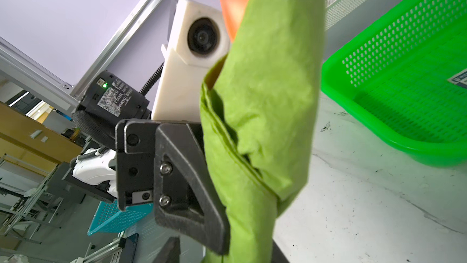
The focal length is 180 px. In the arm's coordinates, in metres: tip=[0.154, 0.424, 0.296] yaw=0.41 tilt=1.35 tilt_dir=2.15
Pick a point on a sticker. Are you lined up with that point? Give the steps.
Sticker: pixel (113, 100)
Spot straight below the gripper: (215, 244)
Gap right in the picture ≈ -0.076 m
Gap up in the picture ≈ 0.121 m
Picture right, in the arm's axes = (cos(yaw), sin(yaw)) = (cos(0.41), sin(0.41)) = (0.917, 0.399)
Picture up, in the arm's axes = (-sin(yaw), cos(yaw)) = (-0.399, 0.917)
Move = gap right × picture right + gap up × picture up = -0.076 × (0.917, 0.399) + 0.121 × (-0.399, 0.917) = (-0.118, 0.081) m
Target = tip + move = (0.154, 0.424) + (-0.118, 0.081) = (0.036, 0.505) m
Distance to move = √((-0.118)² + 0.081²) = 0.143 m
Lined up (within 0.02 m)? 0.143 ≥ 0.02, so no
